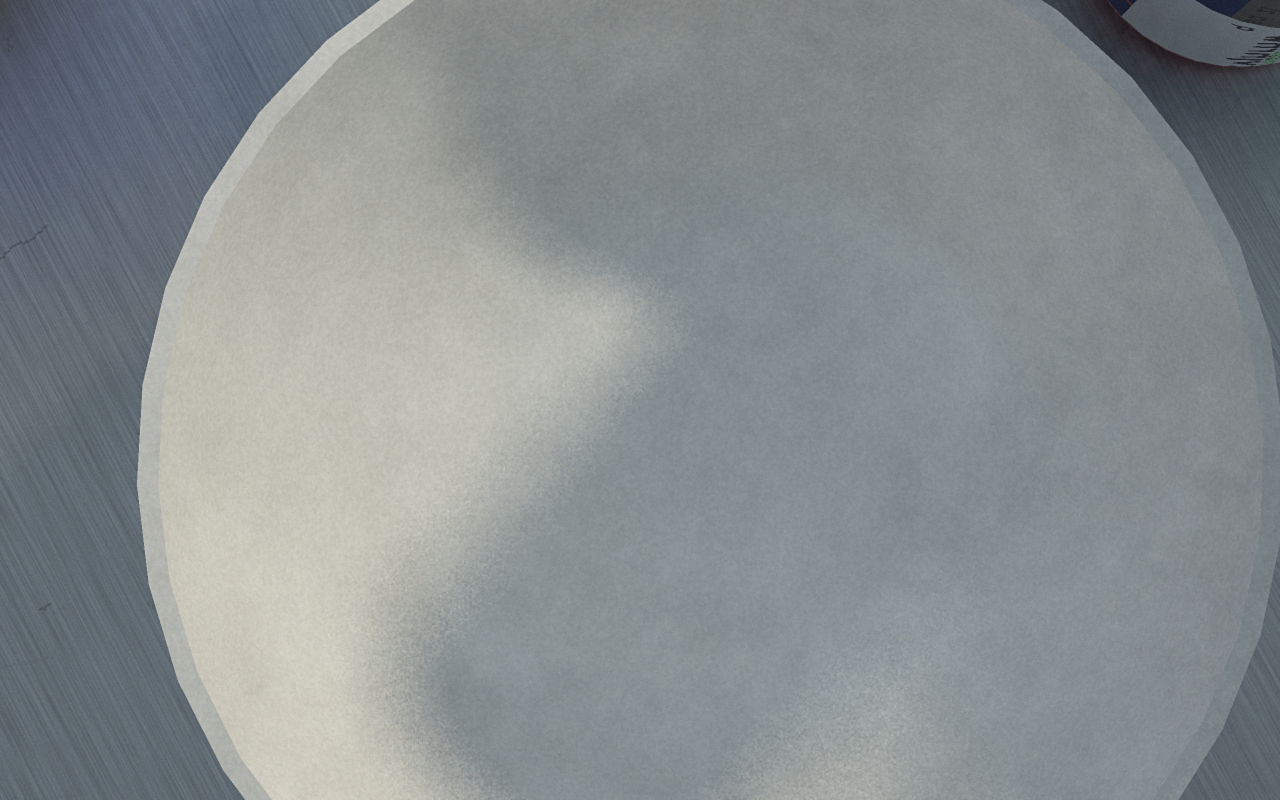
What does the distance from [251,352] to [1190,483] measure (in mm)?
141

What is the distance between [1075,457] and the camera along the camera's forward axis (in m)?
0.388

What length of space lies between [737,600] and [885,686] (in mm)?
27

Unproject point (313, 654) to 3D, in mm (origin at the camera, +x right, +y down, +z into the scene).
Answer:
(-49, 39, 377)

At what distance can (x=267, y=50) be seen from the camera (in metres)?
0.408

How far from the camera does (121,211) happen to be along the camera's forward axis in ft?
1.335

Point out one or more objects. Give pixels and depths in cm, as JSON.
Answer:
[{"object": "bowl", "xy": [710, 414], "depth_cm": 40.1}]

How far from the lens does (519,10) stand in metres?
0.371

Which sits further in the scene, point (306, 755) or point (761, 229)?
point (761, 229)

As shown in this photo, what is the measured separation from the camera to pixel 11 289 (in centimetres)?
40.6

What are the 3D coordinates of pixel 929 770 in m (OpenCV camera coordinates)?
(0.045, 0.057, 0.385)

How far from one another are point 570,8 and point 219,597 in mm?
102

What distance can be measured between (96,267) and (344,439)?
5.4 cm

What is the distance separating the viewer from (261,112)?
0.358 m

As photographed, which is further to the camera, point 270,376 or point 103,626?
point 103,626

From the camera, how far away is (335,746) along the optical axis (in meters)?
0.371

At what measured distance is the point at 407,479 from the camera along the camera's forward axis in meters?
0.397
